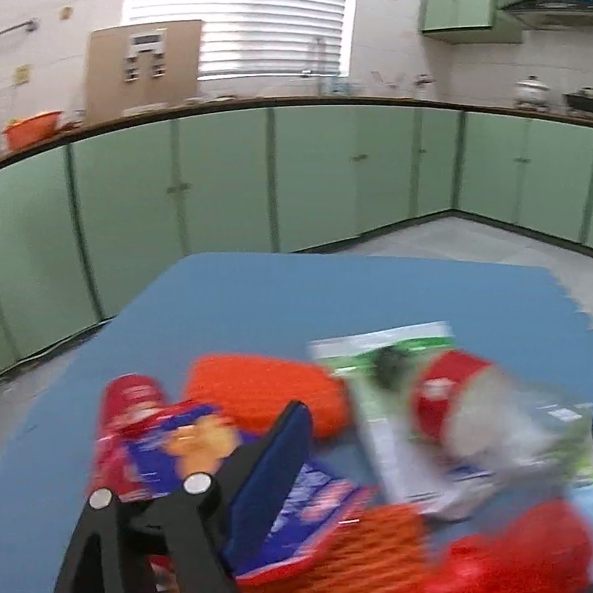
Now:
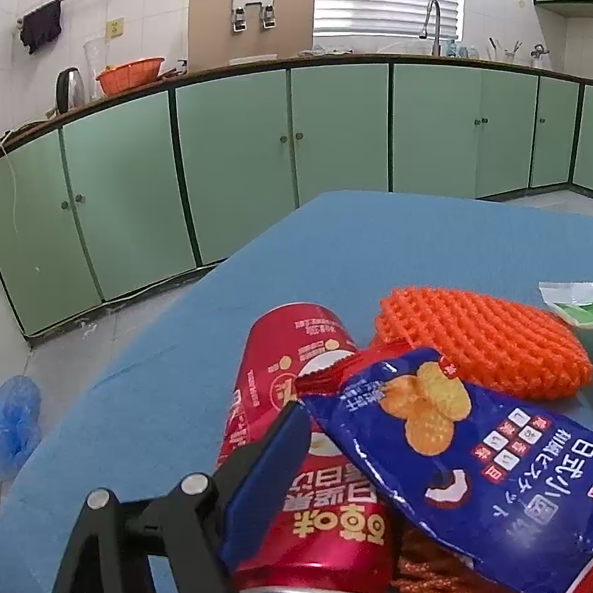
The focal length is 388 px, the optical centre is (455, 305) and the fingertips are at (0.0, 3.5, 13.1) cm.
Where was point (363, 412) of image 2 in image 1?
[149, 452]
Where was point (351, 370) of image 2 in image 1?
[152, 423]
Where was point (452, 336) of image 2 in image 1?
[234, 393]
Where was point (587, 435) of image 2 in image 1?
[328, 468]
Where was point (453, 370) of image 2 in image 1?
[230, 419]
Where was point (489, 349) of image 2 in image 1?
[259, 401]
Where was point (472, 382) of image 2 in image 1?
[247, 429]
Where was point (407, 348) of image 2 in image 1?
[194, 404]
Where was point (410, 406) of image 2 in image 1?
[187, 447]
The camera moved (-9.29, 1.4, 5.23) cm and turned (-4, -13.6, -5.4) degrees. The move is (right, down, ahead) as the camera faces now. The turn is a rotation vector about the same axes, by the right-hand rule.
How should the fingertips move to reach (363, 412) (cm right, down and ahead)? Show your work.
In image 1: (149, 452)
Lens distortion: too large to triangulate
Estimated depth ≈ 13.2 cm
Right of the camera ≈ -3.3 cm
Down from the camera ≈ 3.8 cm
Offset = (right, down, depth) - fingertips = (-3.3, 3.8, 13.2) - (0.0, 3.5, 13.1) = (-3.3, 0.3, 0.1) cm
Between the fingers? maybe
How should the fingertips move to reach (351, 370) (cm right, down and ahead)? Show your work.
In image 1: (152, 423)
Lens distortion: too large to triangulate
Estimated depth ≈ 15.0 cm
Right of the camera ≈ -4.2 cm
Down from the camera ≈ 2.6 cm
Offset = (right, down, depth) - fingertips = (-4.2, 2.6, 15.0) - (0.0, 3.5, 13.1) = (-4.2, -0.9, 1.9) cm
Between the fingers? no
